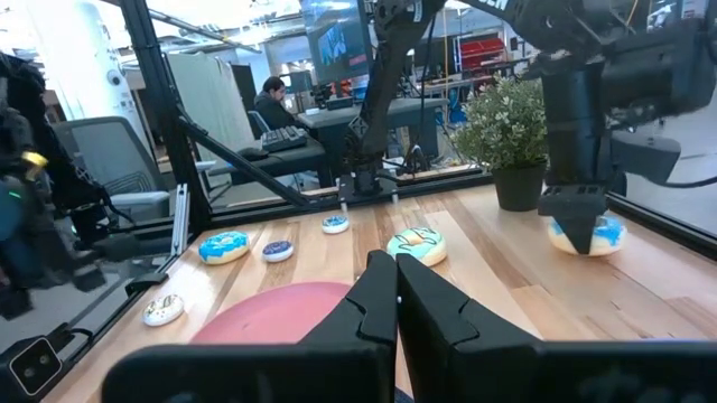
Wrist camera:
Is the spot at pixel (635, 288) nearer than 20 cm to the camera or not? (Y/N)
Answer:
N.
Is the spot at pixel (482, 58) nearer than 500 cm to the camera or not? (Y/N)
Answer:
Y.
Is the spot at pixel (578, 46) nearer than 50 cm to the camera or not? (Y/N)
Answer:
Y.
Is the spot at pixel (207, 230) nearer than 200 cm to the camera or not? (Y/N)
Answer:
Y.
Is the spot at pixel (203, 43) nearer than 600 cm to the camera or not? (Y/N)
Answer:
Y.
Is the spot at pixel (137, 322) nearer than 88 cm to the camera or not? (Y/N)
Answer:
Y.
